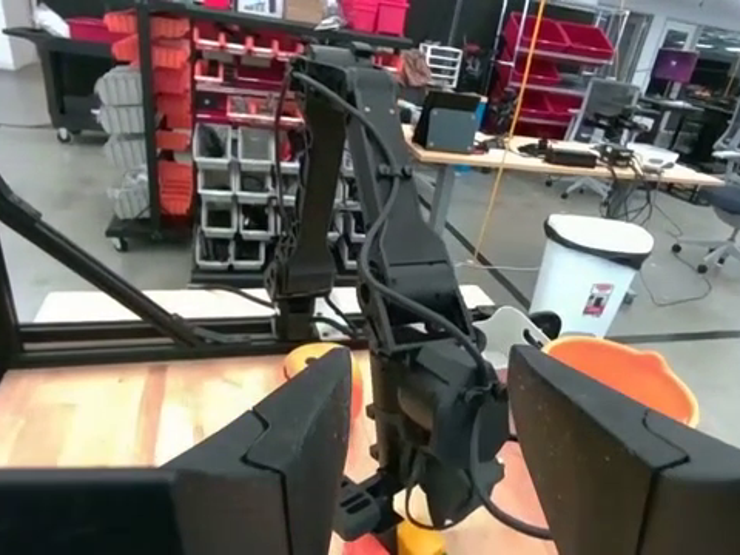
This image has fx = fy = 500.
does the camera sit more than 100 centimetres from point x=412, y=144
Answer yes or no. yes
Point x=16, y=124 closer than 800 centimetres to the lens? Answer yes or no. yes
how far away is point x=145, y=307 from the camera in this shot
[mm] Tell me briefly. The estimated depth of point x=145, y=307 from the camera is 625 millimetres.
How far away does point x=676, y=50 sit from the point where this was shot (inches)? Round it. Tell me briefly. The depth of point x=676, y=50 is 190 inches.
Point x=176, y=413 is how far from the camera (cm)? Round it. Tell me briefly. Along the camera's viewing axis, point x=176, y=413 is 59 centimetres out.
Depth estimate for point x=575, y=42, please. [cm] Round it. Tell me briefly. Seen from the camera, point x=575, y=42 lies at a depth of 471 centimetres.
